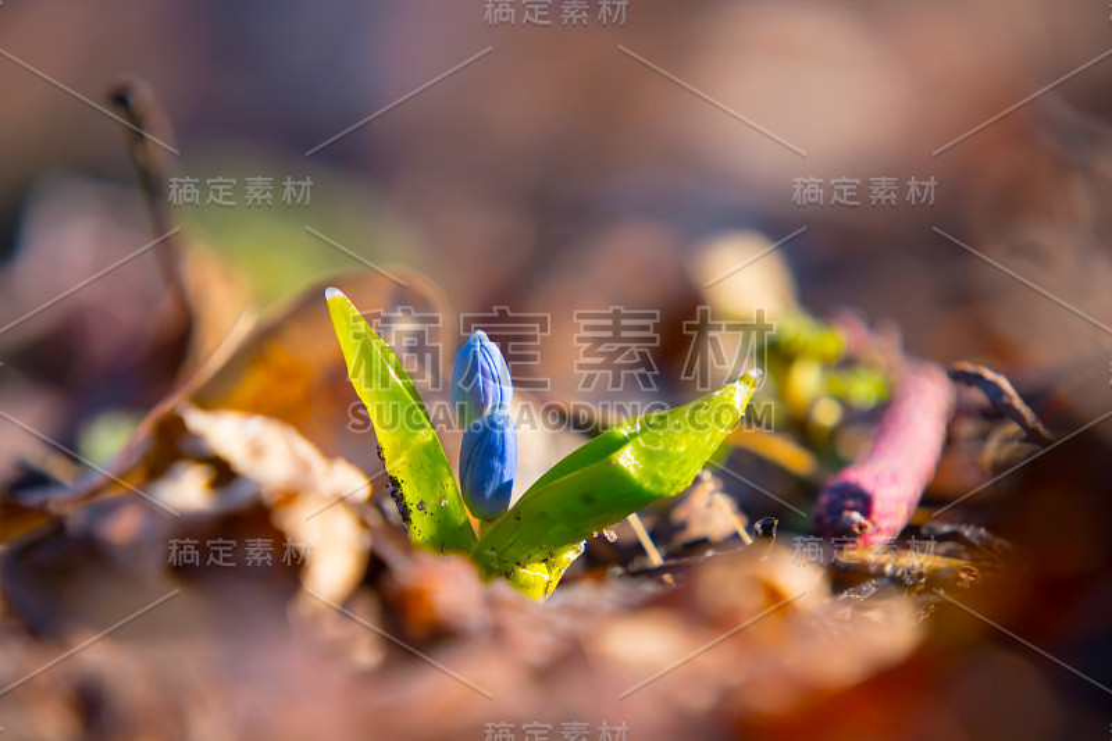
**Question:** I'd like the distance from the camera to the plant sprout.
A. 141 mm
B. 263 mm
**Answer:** A

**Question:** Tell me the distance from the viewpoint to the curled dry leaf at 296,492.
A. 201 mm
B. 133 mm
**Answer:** B

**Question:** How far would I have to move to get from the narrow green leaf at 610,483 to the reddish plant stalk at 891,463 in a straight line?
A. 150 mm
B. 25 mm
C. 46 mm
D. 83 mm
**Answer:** C

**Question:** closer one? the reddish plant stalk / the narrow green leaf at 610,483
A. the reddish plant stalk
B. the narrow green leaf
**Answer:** B

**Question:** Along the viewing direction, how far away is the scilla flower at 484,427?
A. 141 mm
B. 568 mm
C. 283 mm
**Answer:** A

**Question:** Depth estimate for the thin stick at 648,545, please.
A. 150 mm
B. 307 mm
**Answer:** A

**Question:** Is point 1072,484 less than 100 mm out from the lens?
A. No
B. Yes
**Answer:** A

